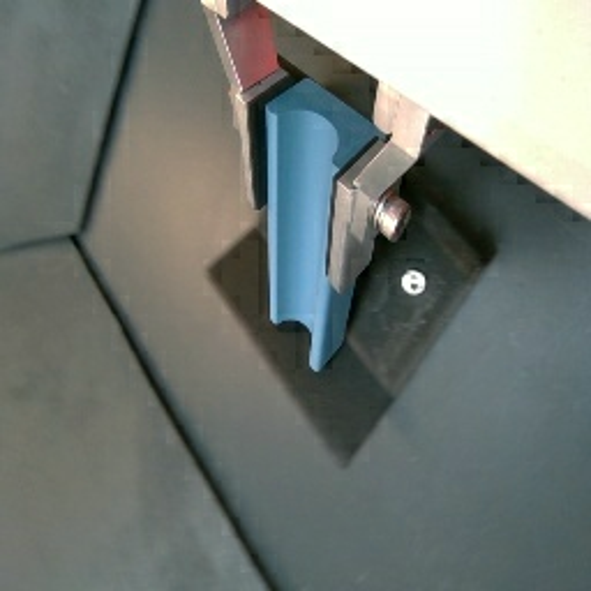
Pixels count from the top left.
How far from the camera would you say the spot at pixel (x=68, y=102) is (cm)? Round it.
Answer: 30 cm.
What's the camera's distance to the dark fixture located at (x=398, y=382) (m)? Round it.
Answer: 0.20 m.
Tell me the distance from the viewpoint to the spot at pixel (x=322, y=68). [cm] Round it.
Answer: 21 cm.
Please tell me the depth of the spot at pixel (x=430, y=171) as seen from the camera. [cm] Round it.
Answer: 18 cm.
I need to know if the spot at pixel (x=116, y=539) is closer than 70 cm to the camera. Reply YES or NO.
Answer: YES.
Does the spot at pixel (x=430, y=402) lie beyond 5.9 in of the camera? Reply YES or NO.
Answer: YES.
